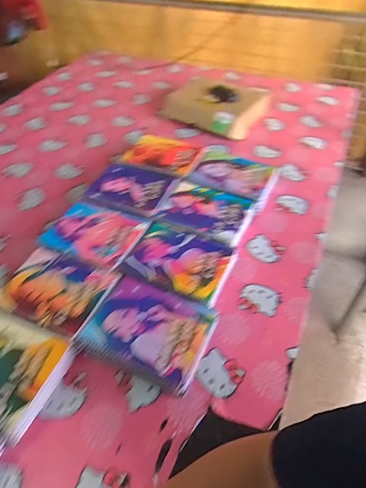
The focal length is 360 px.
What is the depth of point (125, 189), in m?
0.895
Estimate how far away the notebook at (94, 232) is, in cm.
79.1
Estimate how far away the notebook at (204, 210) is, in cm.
83.1
